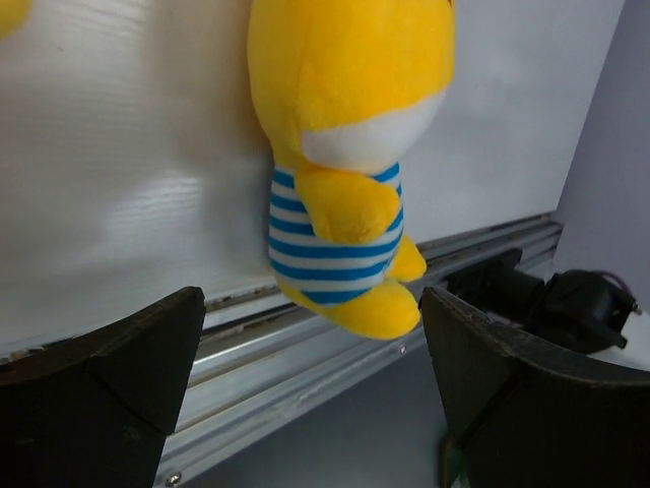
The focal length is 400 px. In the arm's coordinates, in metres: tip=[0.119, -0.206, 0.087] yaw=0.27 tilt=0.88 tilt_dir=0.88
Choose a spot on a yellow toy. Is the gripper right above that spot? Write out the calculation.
Yellow toy: at (350, 75)
Where the gripper would land: (201, 234)
Error right in the picture ≈ 0.023 m
Error up in the picture ≈ 0.075 m
Picture right, in the arm's axes = (cos(yaw), sin(yaw)) = (cos(0.27), sin(0.27)) = (0.964, 0.267)
Picture up, in the arm's axes = (-sin(yaw), cos(yaw)) = (-0.267, 0.964)
Move = error right · picture right + error up · picture up = 0.023 · (0.964, 0.267) + 0.075 · (-0.267, 0.964) = (0.002, 0.078) m
Goal = tip + move = (0.119, -0.206) + (0.002, 0.078) = (0.121, -0.128) m
Distance to move = √(0.002² + 0.078²) = 0.078 m
Lined up (within 0.02 m)? 0.078 ≥ 0.02, so no
